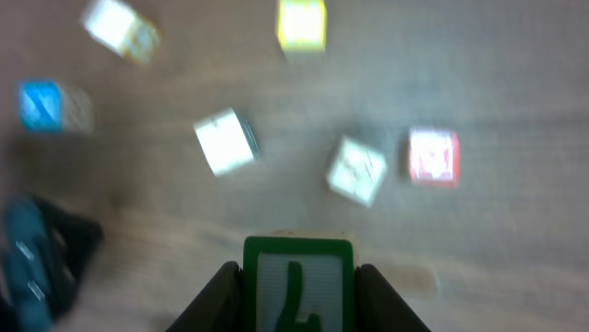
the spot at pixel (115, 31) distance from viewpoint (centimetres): 24.8
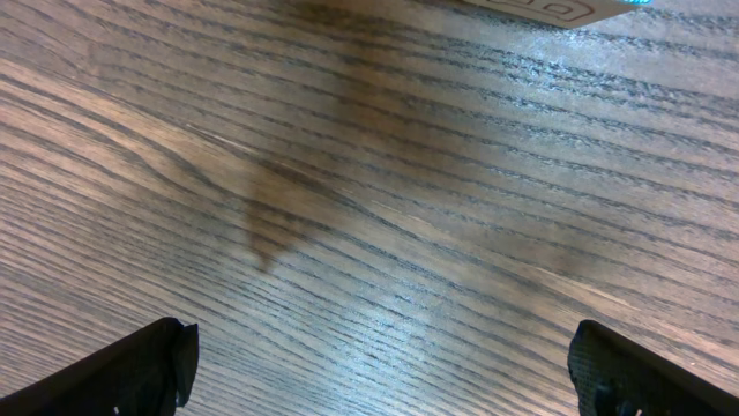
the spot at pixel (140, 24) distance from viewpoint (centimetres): 10.2
